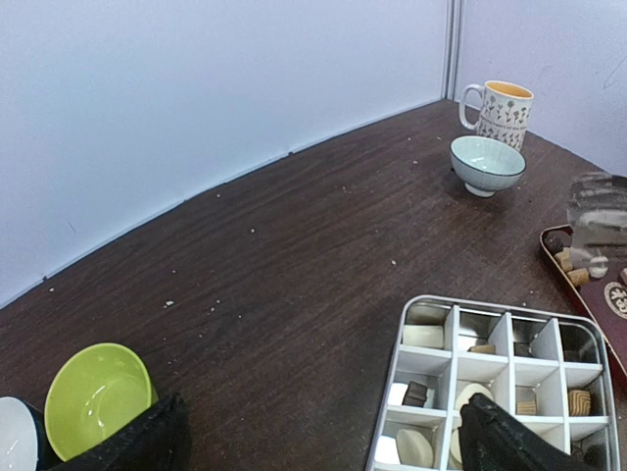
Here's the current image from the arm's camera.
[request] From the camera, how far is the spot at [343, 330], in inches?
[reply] Its depth is about 12 in.
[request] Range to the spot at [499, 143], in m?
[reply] 0.44 m from the camera.
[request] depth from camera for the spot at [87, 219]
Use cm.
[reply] That's 41 cm.
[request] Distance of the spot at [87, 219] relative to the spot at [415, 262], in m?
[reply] That's roughly 0.46 m.
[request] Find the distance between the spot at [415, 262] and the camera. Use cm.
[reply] It's roughly 35 cm from the lens.
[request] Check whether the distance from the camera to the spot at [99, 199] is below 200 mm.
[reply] Nope
